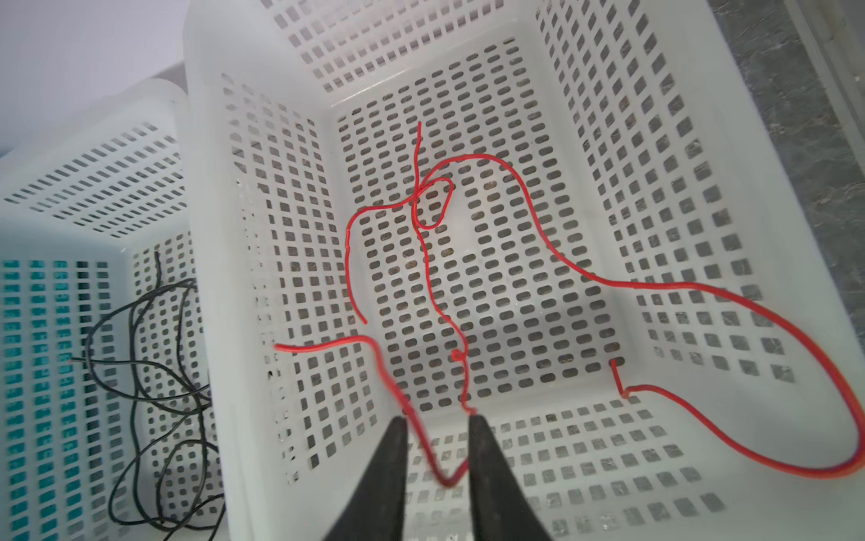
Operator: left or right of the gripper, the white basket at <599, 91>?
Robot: Right.
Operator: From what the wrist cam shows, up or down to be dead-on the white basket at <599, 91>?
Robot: Up.
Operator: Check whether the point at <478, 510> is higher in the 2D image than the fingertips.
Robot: No.
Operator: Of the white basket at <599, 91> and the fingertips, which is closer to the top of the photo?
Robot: The white basket at <599, 91>.
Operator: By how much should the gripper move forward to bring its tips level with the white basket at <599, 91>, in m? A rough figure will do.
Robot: 0.15 m.
